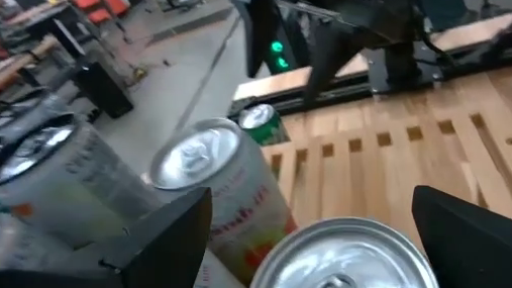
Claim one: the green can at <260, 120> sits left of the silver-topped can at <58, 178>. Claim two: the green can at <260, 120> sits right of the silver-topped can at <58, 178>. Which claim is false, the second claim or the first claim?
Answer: The first claim.
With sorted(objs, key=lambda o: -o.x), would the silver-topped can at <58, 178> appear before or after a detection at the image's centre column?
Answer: After.
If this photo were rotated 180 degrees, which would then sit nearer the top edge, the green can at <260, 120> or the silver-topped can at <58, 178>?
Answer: The silver-topped can.
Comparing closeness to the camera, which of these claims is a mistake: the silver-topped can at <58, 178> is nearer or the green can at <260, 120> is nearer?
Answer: The green can is nearer.
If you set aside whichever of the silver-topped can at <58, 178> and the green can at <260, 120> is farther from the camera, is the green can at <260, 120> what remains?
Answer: No.
